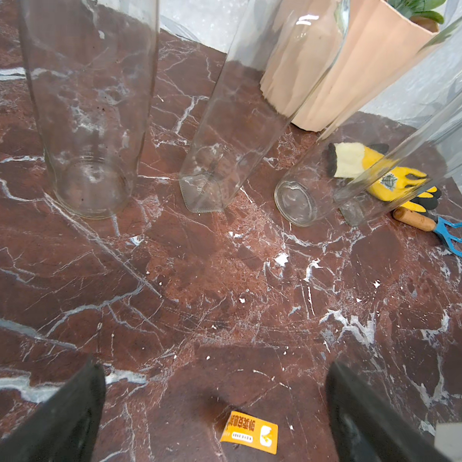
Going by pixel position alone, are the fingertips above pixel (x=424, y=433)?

Yes.

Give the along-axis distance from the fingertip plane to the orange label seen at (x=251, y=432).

6.3 centimetres.

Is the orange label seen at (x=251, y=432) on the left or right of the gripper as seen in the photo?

Right.

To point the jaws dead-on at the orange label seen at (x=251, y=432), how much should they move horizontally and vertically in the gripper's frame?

Right by 3.3 centimetres, down by 15.9 centimetres.

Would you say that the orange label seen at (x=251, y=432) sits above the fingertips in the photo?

No.

